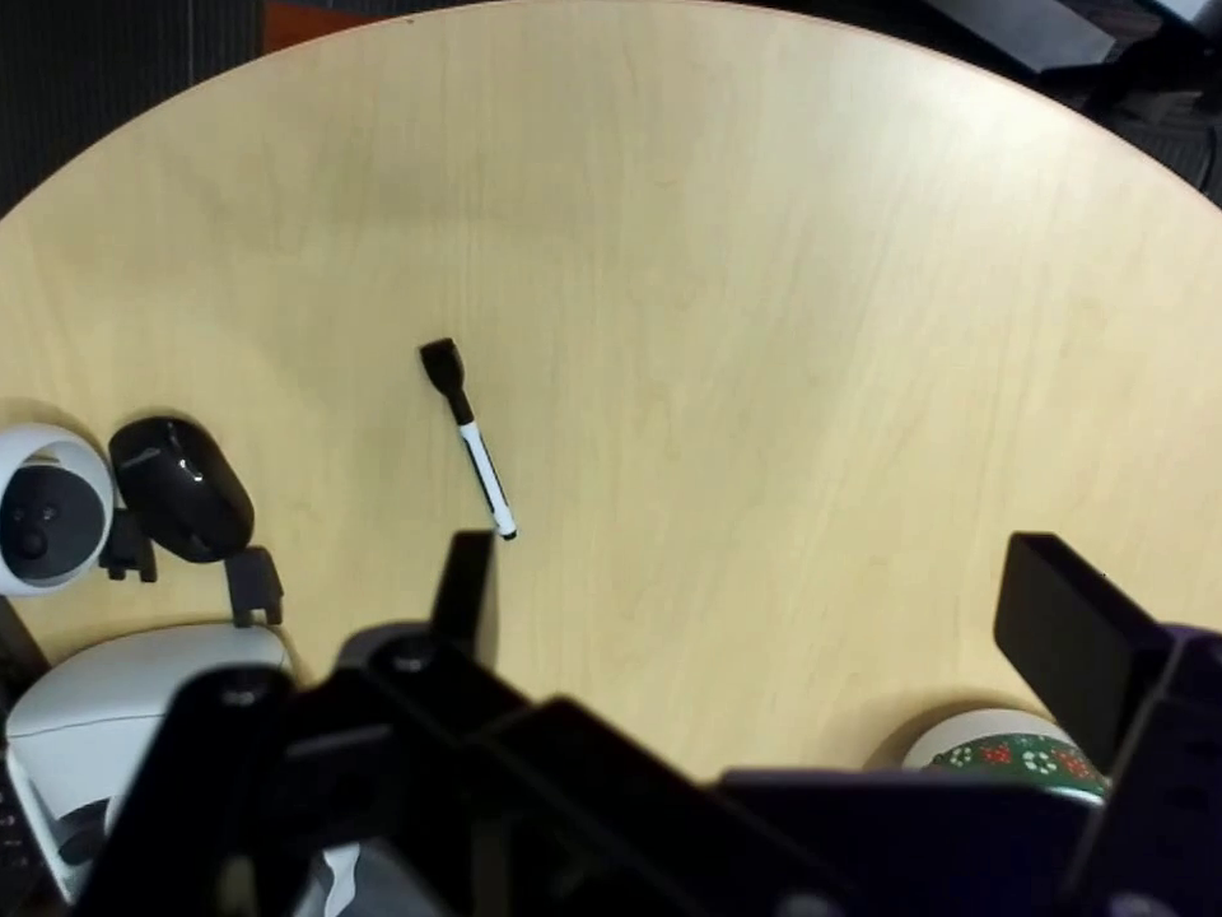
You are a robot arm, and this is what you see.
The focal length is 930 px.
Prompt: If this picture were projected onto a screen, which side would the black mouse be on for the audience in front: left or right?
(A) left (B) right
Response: A

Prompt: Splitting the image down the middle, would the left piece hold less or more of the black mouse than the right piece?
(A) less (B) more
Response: B

